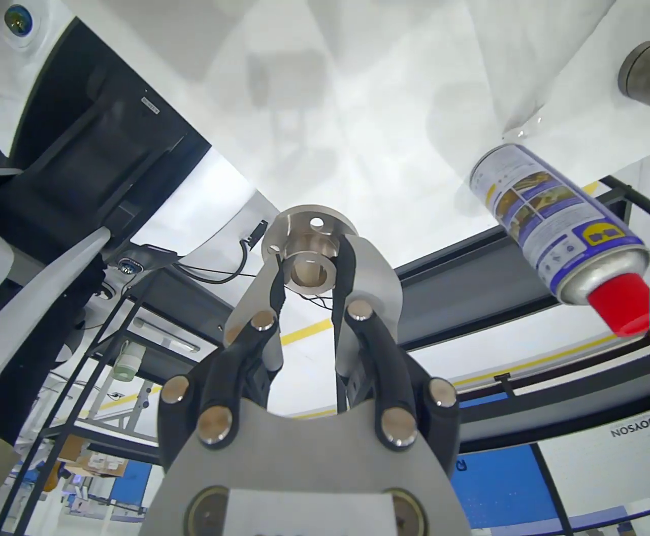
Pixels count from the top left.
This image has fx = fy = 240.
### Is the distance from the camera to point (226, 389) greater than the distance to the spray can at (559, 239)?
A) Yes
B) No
B

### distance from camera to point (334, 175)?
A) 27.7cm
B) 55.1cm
A

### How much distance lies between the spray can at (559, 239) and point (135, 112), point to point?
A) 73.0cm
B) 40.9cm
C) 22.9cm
A

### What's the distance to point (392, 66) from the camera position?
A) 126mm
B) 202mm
B

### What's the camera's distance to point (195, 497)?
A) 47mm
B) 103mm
A

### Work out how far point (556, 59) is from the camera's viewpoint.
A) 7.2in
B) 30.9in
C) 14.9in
A

